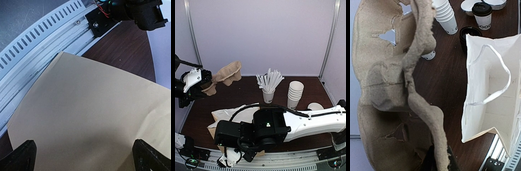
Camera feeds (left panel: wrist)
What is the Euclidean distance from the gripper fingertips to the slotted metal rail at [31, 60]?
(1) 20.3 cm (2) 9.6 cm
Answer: 1
